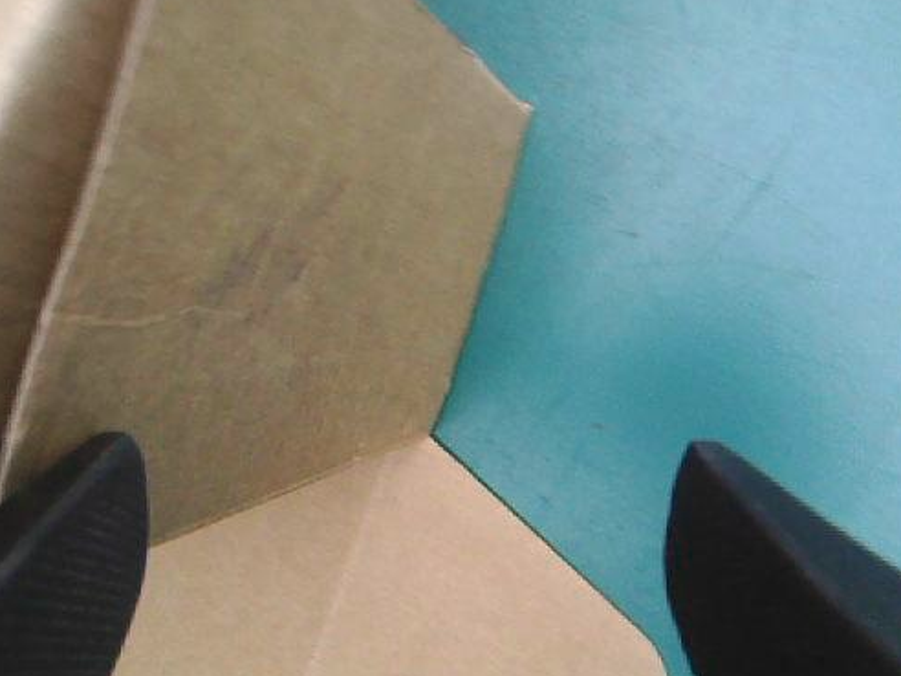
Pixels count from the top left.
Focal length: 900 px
[request] how far forward must the claw go to be level with the brown cardboard box located at (271, 154)
[reply] Around 3 cm forward.
[request] Can you confirm the jaws are lined up with the brown cardboard box located at (271, 154) to within 2 cm?
[reply] No
